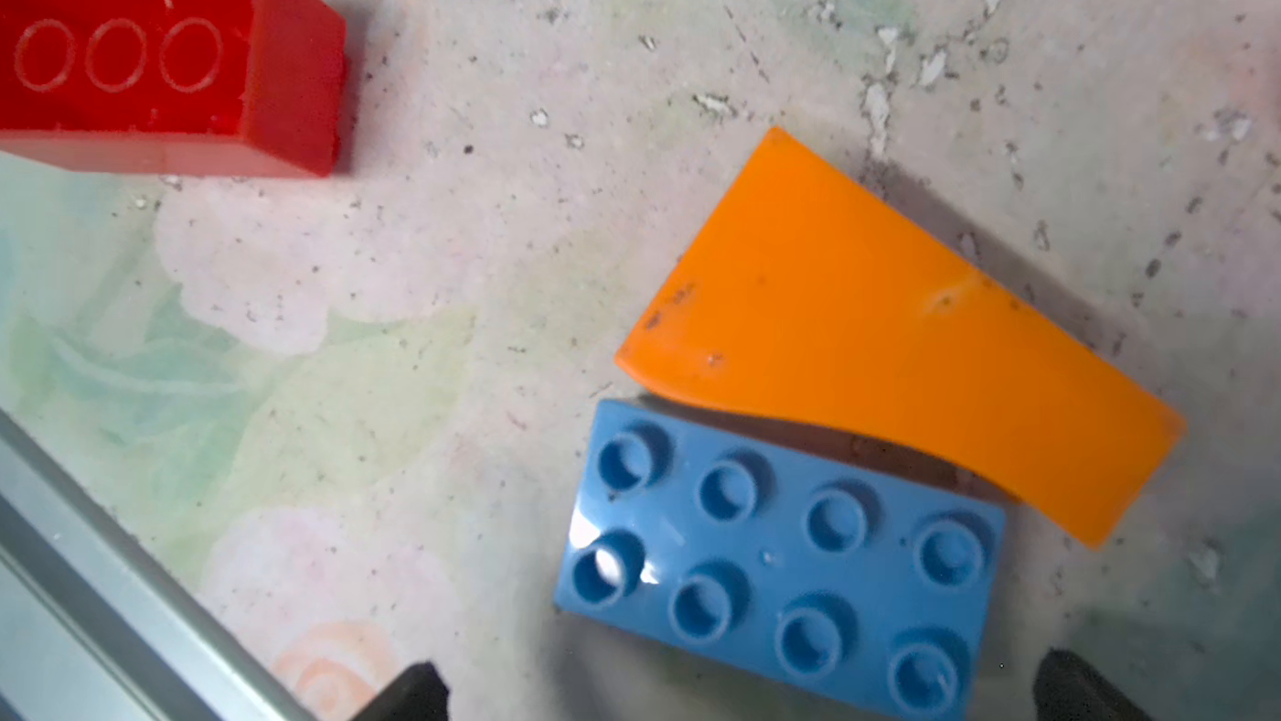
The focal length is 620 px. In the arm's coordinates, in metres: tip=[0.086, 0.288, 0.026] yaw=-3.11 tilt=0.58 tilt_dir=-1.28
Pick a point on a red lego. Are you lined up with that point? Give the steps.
Red lego: pixel (172, 65)
Going straight down, the gripper lands at: (729, 683)
Gap right in the image ≈ -0.103 m
Gap up in the image ≈ 0.097 m
Image right, in the arm's axes = (cos(yaw), sin(yaw)) = (cos(-3.11), sin(-3.11)) = (-1.000, -0.032)
Image up, in the arm's axes = (-sin(yaw), cos(yaw)) = (0.032, -1.000)
Move = gap right * image right + gap up * image up = -0.103 * (-1.000, -0.032) + 0.097 * (0.032, -1.000) = (0.106, -0.094) m
New position = tip + move = (0.086, 0.288) + (0.106, -0.094) = (0.192, 0.194) m
Distance to move = sqrt(0.106^2 + (-0.094)^2) = 0.142 m
Lined up (within 0.02 m)? 0.142 >= 0.02, so no
